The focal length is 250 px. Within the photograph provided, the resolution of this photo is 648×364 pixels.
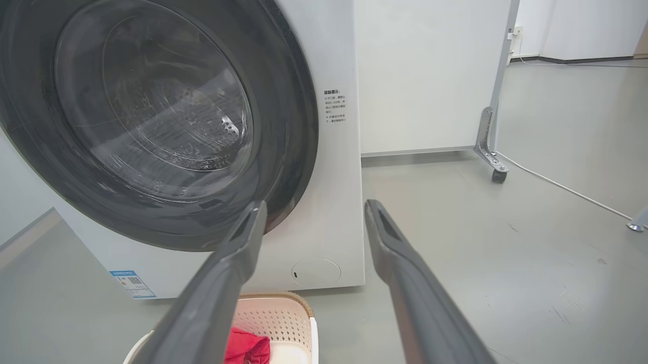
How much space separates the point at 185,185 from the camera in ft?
1.447

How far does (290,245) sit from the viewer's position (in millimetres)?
508

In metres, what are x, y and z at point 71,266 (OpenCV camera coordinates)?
(-0.881, 0.224, 0.824)

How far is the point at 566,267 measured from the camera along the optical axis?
22.91 inches

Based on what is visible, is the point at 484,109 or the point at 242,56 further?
the point at 484,109

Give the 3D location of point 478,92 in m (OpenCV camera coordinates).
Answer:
(0.542, -0.389, 0.879)

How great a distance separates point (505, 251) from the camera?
0.651 m

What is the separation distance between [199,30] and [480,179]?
985mm

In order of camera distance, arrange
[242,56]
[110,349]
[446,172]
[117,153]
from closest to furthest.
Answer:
[242,56], [117,153], [110,349], [446,172]

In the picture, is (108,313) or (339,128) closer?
(339,128)

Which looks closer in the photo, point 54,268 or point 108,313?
point 108,313

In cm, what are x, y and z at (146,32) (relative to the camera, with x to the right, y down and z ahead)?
(-23.8, -22.5, 31.8)

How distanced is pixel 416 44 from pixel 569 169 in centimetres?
74.3

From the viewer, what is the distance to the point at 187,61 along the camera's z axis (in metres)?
0.350

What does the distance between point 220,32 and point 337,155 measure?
8.81 inches

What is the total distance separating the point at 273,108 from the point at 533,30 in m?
2.877

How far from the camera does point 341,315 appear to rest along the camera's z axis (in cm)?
55.7

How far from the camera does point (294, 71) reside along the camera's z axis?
312 mm

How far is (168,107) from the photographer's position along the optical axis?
0.400 meters

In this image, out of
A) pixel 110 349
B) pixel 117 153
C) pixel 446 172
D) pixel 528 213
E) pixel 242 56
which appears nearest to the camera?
pixel 242 56

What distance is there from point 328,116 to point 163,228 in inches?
13.88

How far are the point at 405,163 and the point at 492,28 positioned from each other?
539mm

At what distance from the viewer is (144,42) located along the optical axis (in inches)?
13.07
